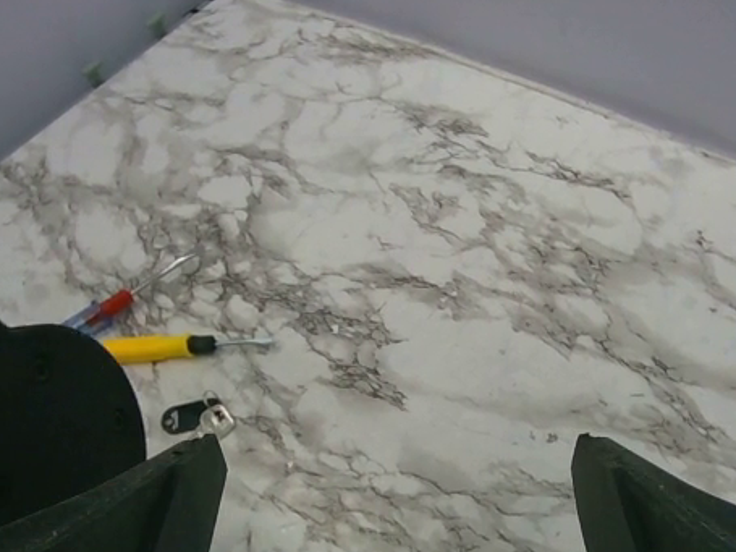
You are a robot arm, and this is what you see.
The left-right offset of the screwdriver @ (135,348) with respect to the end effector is 0.216 metres to the left.
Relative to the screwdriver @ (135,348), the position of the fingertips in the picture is lower.
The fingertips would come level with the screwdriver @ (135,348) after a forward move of 0.253 metres.
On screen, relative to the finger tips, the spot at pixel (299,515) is lower.
